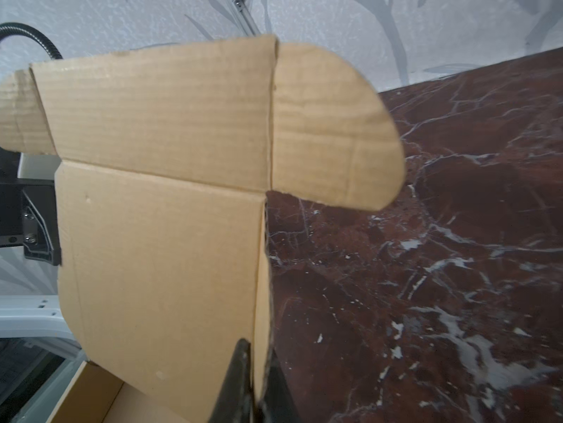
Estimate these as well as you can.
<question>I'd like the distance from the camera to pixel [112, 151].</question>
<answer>10.6 cm.</answer>
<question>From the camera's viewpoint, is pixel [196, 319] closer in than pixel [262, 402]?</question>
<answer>No.</answer>
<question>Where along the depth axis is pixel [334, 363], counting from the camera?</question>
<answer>27.5 cm.</answer>
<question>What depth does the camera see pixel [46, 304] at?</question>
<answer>35.5 cm.</answer>
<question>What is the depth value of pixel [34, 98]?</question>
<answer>11.0 cm.</answer>
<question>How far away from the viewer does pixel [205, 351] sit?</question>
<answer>12.2 cm.</answer>
